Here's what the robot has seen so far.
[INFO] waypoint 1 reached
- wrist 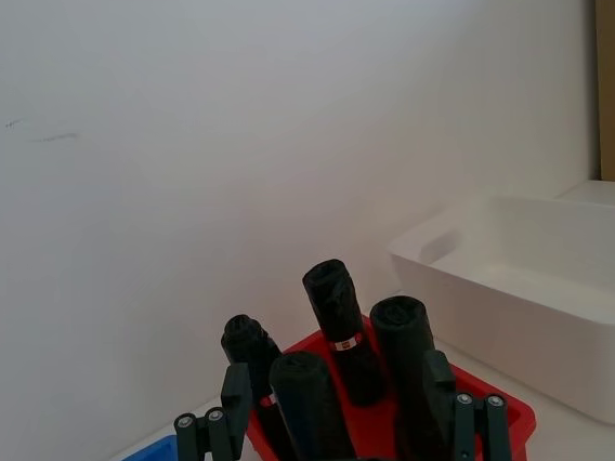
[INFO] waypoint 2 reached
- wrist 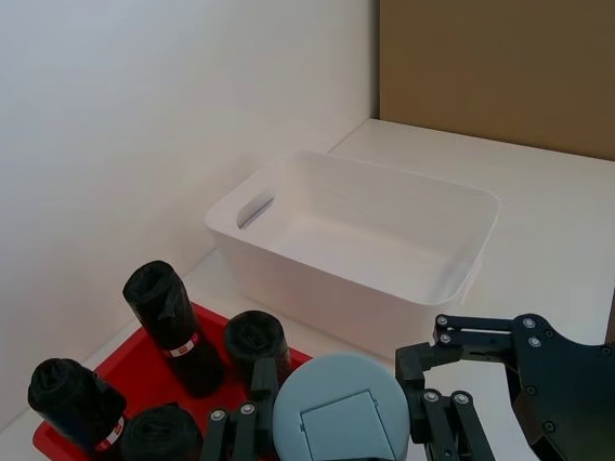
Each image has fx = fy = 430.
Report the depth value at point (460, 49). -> About 29.6 inches
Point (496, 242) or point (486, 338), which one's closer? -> Point (486, 338)
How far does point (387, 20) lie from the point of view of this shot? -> About 31.6 inches
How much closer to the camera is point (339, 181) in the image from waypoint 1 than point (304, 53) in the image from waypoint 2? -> 4.6 inches
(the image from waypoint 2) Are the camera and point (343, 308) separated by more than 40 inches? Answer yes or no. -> No
